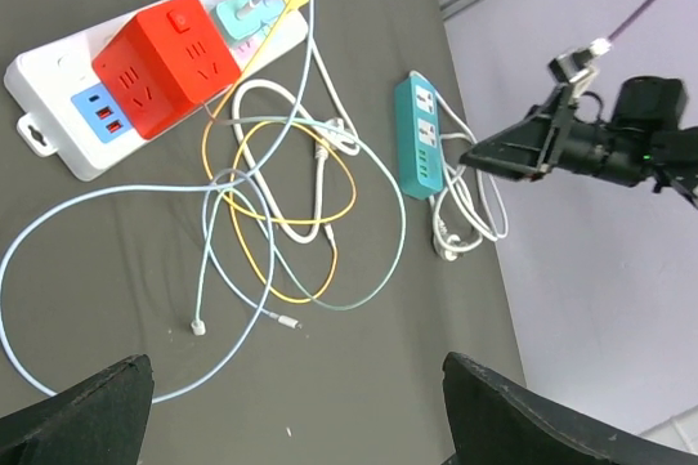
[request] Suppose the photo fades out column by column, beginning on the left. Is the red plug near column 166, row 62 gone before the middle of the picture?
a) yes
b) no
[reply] a
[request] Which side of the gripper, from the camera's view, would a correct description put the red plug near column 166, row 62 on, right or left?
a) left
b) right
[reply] a
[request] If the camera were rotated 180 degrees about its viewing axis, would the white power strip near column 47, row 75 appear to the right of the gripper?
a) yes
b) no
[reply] a
